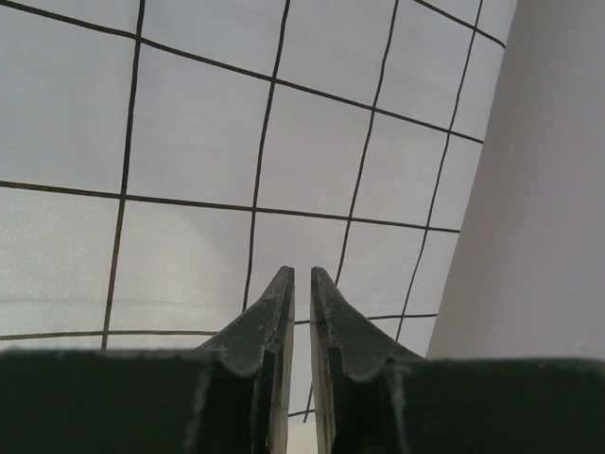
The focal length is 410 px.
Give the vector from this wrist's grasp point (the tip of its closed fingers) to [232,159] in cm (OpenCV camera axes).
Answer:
(-4.3, -5.8, 10.1)

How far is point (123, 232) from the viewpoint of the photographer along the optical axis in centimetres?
22.8

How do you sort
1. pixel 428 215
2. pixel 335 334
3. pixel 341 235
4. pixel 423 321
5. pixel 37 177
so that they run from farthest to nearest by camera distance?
pixel 423 321
pixel 428 215
pixel 341 235
pixel 37 177
pixel 335 334

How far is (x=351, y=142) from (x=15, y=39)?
19.8 cm

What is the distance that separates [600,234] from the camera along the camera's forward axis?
1.054ft

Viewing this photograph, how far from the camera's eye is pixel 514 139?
1.244ft

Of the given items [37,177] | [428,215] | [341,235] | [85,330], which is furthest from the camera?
[428,215]

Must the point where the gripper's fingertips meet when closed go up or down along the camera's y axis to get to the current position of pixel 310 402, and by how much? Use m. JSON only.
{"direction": "down", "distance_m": 0.126}

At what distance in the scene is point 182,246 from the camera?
24.6 centimetres

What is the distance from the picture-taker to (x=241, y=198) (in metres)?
0.26

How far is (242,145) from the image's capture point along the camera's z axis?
25.1 centimetres

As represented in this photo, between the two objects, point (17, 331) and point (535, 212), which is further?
point (535, 212)

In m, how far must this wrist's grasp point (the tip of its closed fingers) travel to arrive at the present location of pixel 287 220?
0.13

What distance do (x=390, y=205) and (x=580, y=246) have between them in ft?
0.54

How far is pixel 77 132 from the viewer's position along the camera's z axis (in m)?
0.21

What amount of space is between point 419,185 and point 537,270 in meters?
0.14

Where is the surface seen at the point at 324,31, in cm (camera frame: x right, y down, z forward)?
(1.4, -12.5, 26.0)

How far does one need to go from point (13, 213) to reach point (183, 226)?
84mm

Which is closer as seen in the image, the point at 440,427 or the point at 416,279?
the point at 440,427

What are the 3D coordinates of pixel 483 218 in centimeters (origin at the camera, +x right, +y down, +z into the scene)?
(17.5, -0.8, 39.1)

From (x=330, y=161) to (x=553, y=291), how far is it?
0.23 m

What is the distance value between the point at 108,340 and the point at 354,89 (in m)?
0.22

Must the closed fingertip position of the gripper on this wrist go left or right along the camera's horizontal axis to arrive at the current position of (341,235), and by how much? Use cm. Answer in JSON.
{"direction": "right", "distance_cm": 2.9}

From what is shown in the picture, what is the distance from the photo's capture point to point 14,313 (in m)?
0.21

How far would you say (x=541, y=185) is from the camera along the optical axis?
36.2 centimetres

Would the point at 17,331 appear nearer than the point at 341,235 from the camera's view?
Yes

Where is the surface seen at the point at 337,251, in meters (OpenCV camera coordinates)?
(0.026, 0.018, 0.308)
